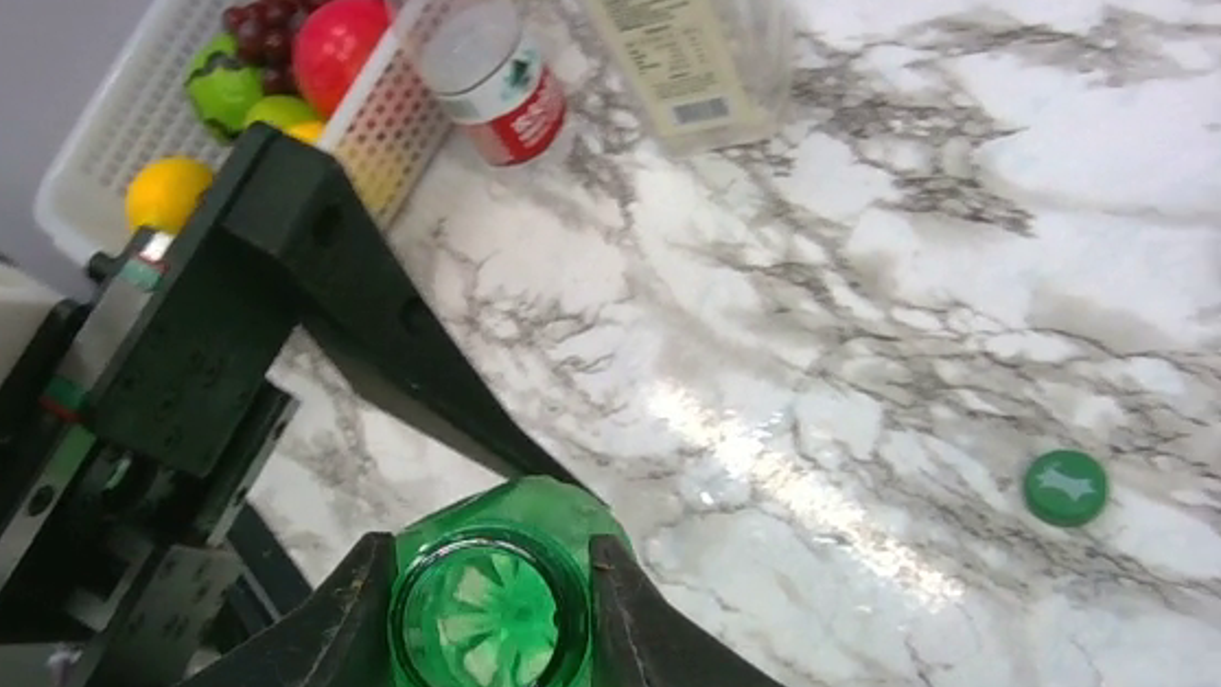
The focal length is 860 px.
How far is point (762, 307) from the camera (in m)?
0.437
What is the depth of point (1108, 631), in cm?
32.6
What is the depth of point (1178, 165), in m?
0.367
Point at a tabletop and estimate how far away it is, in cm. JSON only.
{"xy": [878, 305], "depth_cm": 40.9}
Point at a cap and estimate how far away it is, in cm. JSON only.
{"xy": [1064, 486], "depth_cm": 33.7}
